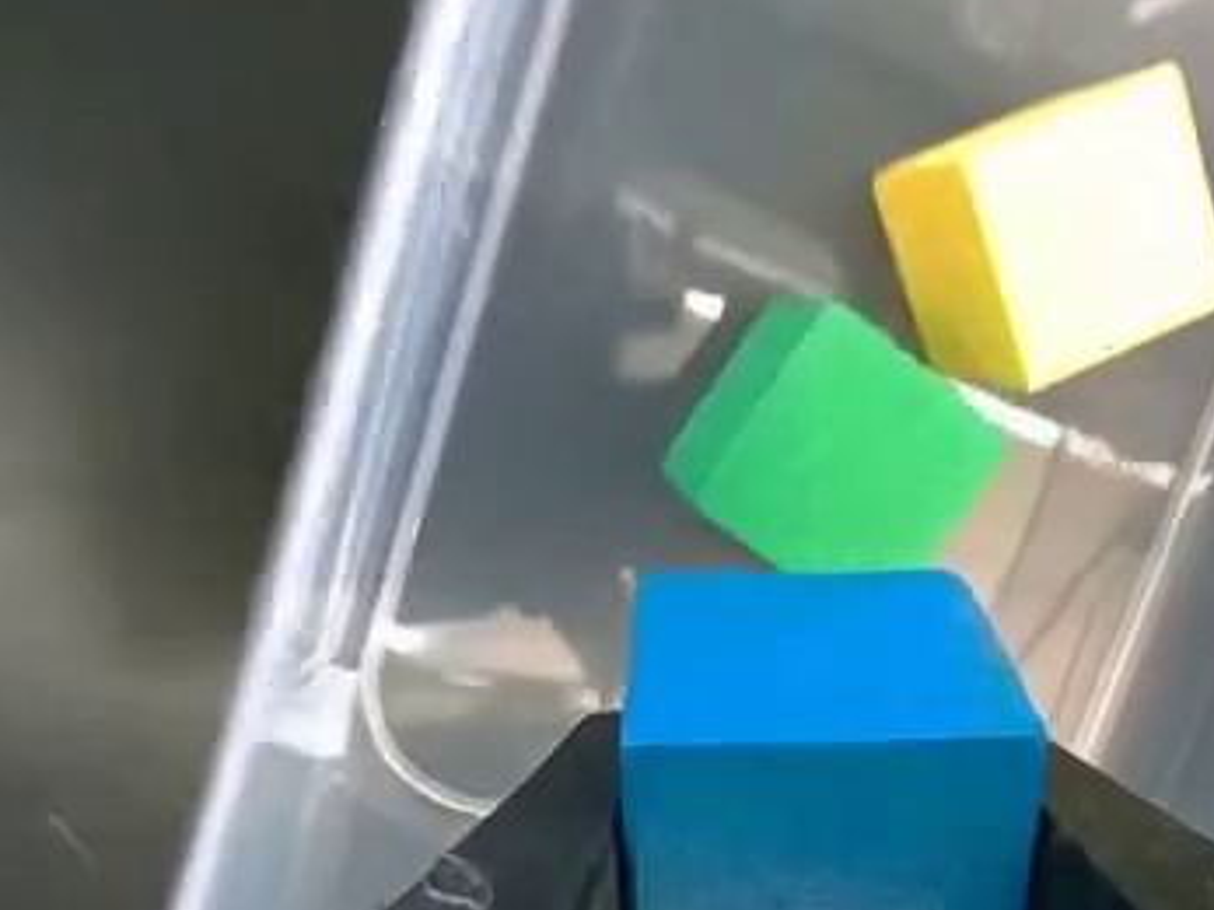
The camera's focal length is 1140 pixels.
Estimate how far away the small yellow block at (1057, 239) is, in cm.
15.4
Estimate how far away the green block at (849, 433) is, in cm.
15.2
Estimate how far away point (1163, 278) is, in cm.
15.3
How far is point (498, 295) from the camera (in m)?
0.180
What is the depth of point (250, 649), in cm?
18.2
